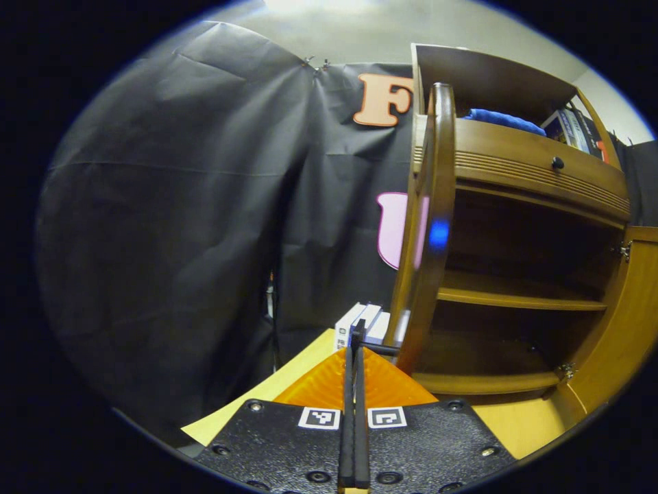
Operator: What's the range from the camera to point <530, 182>?
1: 228 millimeters
2: 150 millimeters
Robot: 1
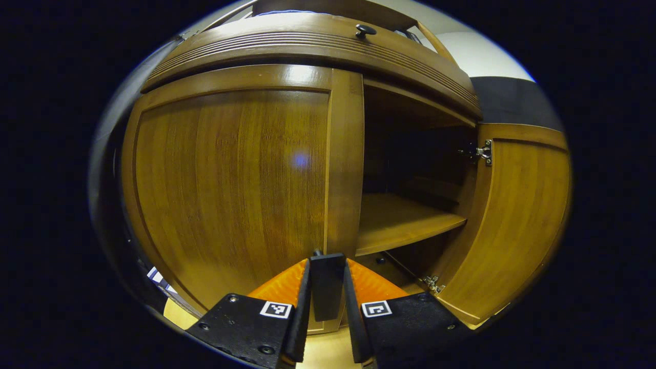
Operator: What's the range from the camera to point <284, 249>?
1: 73 millimeters
2: 143 millimeters
Robot: 2
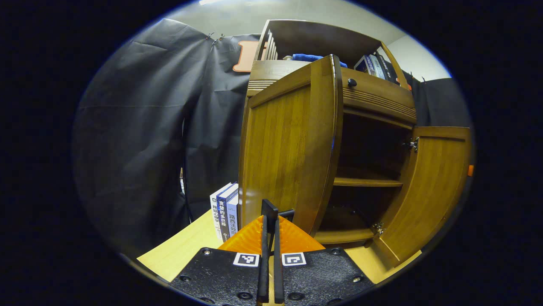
Operator: What's the range from the camera to the shelf at <365, 182>?
1: 335 millimeters
2: 663 millimeters
Robot: 1
